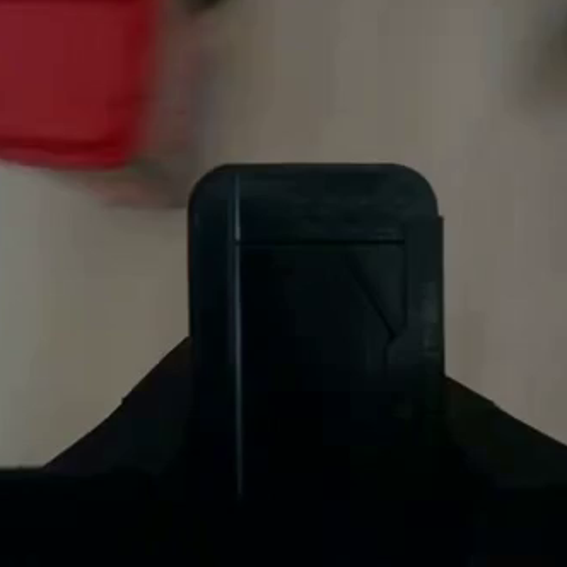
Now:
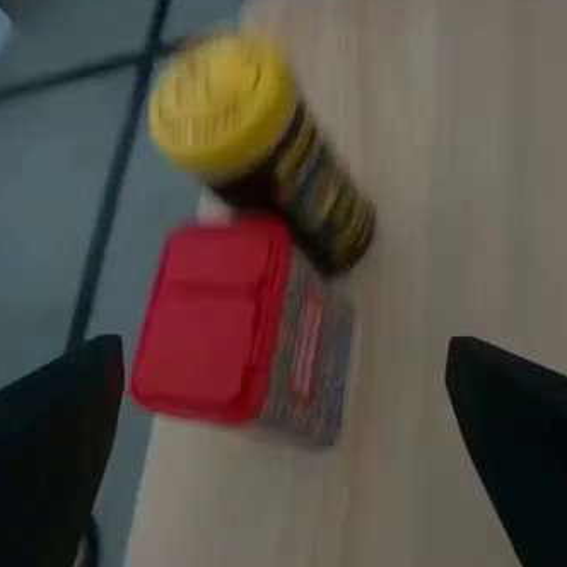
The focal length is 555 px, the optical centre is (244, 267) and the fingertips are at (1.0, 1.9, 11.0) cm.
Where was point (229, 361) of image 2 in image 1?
[98, 95]
